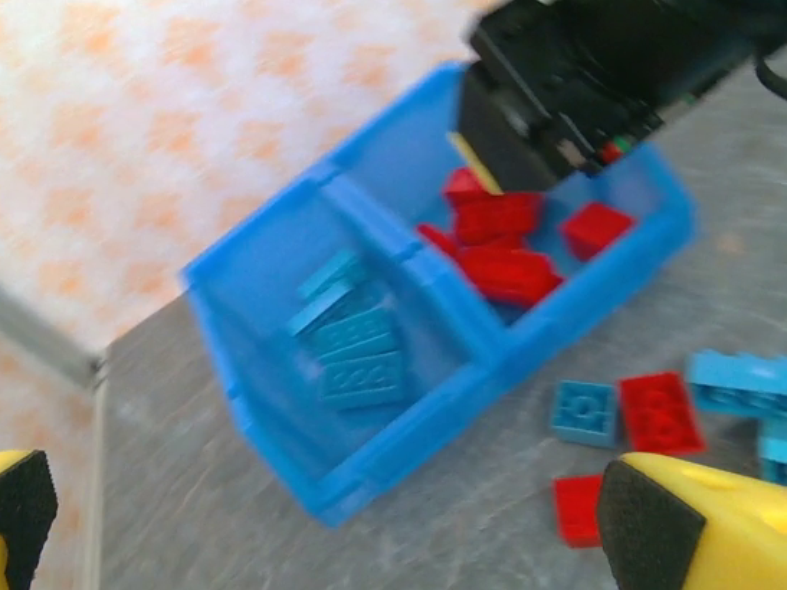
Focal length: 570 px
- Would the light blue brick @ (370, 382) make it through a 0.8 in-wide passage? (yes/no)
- no
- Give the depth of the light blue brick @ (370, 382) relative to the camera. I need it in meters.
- 0.428 m
